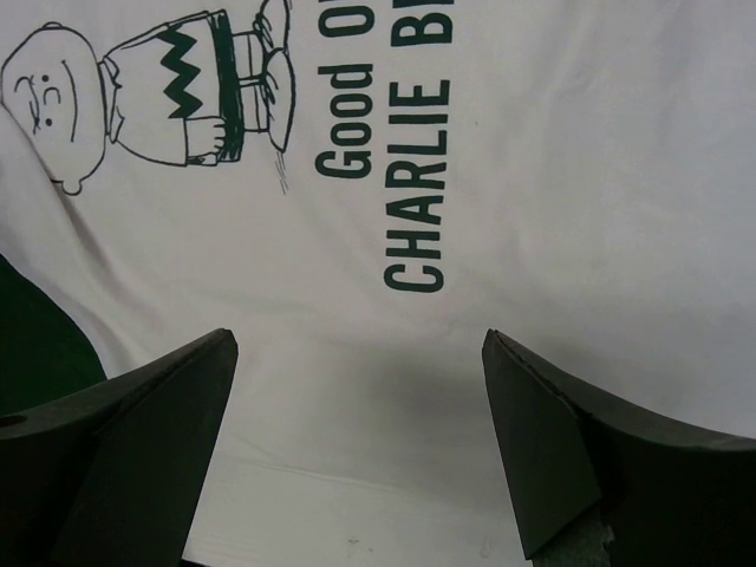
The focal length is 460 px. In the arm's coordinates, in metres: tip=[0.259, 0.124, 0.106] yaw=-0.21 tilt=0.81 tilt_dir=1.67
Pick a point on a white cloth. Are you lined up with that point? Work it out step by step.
White cloth: pixel (597, 233)
Going straight down, the gripper lands at: (421, 301)
Offset right in the picture: about 0.080 m
Offset up in the picture: about 0.036 m
Picture right, in the arm's axes = (cos(yaw), sin(yaw)) = (cos(-0.21), sin(-0.21)) = (0.978, -0.208)
Picture up, in the arm's axes = (-sin(yaw), cos(yaw)) = (0.208, 0.978)
Move = offset right * picture right + offset up * picture up = 0.080 * (0.978, -0.208) + 0.036 * (0.208, 0.978) = (0.086, 0.019) m
Target = tip + move = (0.259, 0.124) + (0.086, 0.019) = (0.345, 0.143) m
Distance to move = sqrt(0.086^2 + 0.019^2) = 0.088 m
Lined up (within 0.02 m)? 0.088 >= 0.02, so no
